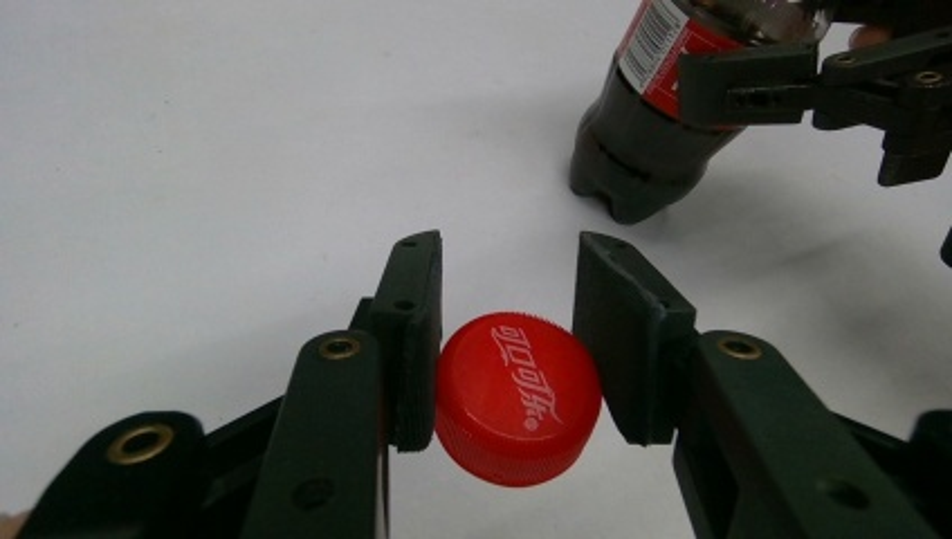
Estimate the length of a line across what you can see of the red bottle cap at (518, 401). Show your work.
Real span ~ 3.2 cm
Edge pixels: (518, 313), (518, 486)
Apparent span = 486 - 313 = 173 px
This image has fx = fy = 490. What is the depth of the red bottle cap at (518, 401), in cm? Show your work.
Distance from the camera = focal length * real span / apparent span = 490 * 3.2 / 173 = 9.1 cm
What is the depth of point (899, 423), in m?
0.215
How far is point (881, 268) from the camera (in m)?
0.267
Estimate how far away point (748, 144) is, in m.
0.300
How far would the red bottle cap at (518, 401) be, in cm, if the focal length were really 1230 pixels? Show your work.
Distance from the camera = focal length * real span / apparent span = 1230 * 3.2 / 173 = 22.8 cm
